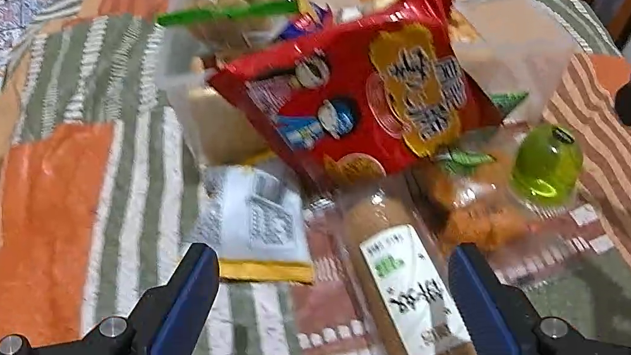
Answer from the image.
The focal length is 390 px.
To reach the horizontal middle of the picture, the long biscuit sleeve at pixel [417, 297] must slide left.
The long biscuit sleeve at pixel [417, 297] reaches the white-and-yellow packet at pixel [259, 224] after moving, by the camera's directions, 0.069 metres left, 0.021 metres up and 0.041 metres forward.
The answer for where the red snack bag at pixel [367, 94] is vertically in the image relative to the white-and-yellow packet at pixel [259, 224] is up.
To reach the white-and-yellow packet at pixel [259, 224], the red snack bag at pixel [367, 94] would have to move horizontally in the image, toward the left.
